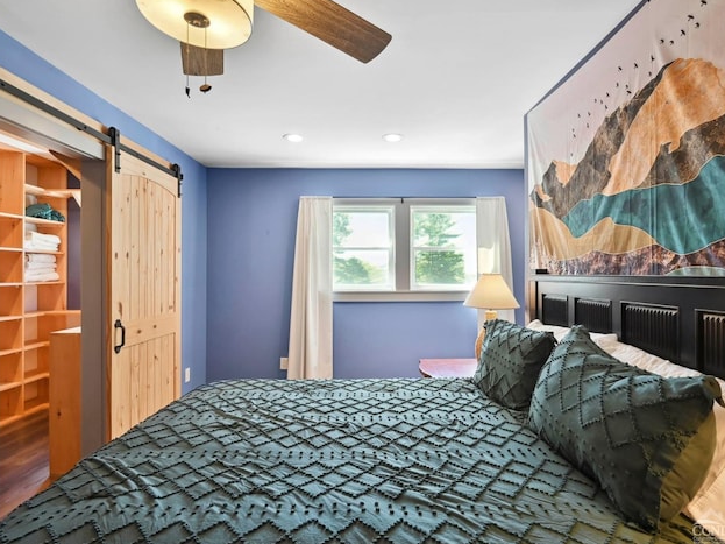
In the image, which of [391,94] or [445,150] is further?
[445,150]

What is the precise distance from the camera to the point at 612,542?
844 millimetres

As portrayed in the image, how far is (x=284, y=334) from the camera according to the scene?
4090 mm

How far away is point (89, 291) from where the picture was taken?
245cm

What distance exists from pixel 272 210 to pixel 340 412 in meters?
2.88

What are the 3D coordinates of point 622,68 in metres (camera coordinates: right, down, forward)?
(1.10, -0.87, 1.66)

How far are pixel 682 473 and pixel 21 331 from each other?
499 centimetres

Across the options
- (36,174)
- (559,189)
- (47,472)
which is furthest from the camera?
(36,174)

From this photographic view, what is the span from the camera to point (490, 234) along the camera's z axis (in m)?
4.05

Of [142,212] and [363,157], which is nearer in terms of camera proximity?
[142,212]

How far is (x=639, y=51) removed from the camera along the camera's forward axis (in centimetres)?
155

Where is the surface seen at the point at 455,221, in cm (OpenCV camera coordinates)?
(99, -53, 417)

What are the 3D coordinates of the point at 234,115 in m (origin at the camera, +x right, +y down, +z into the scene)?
(-0.90, -1.10, 2.77)

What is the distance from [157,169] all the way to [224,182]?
111cm

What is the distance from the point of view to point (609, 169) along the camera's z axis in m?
1.74

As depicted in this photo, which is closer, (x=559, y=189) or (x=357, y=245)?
(x=559, y=189)

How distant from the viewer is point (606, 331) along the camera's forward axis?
1.79 metres

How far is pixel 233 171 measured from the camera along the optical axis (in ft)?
13.5

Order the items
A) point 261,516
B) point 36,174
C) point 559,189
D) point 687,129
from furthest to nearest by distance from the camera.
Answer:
point 36,174, point 559,189, point 687,129, point 261,516

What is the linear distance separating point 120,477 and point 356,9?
1.88 m

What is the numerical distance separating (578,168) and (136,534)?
224cm

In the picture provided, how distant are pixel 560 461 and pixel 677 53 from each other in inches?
55.8

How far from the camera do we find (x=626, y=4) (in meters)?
1.60
